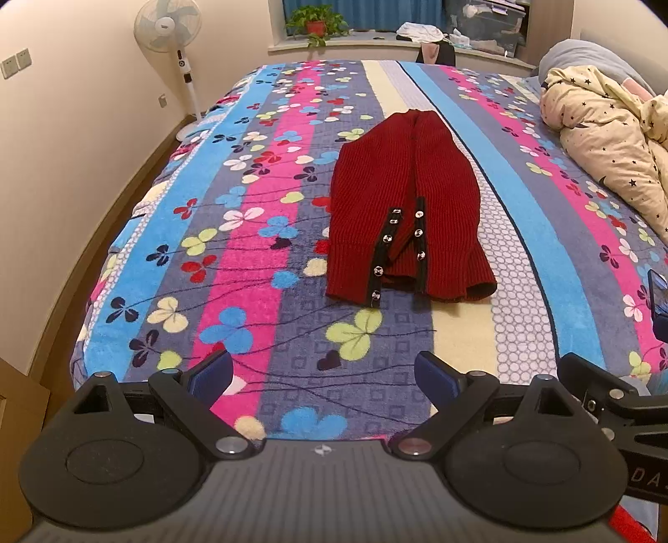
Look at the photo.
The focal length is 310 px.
Say which is more distant from the camera: the spot at <317, 181> or the spot at <239, 412>.
the spot at <317, 181>
Is the spot at <291, 173> further away from the camera than the spot at <115, 67>? Yes or no?
no
The spot at <332, 204> or the spot at <419, 295>, farther from camera?
the spot at <332, 204>
Distance from camera to the spot at <128, 222>: does it exceed 93 cm? Yes or no?
no
